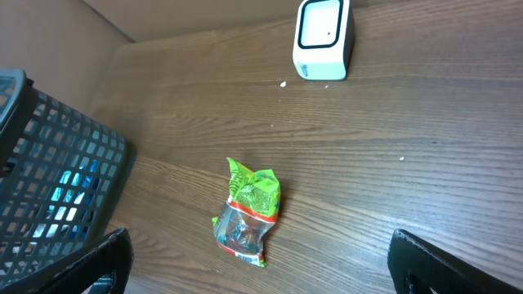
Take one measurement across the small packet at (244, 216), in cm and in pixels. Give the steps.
True size ≈ 13.5 cm
Endpoints: (235, 256), (256, 172)
Apparent size = √((256 − 235)² + (256 − 172)²) = 87 px
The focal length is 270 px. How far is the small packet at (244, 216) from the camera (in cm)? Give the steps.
Distance = focal length × true size / apparent size = 270 × 13.5 / 87 = 41.9 cm
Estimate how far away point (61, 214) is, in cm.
54.7
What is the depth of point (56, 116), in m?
0.521
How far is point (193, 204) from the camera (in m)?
0.534
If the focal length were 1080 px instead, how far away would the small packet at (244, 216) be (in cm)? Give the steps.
Distance = focal length × true size / apparent size = 1080 × 13.5 / 87 = 167.6 cm
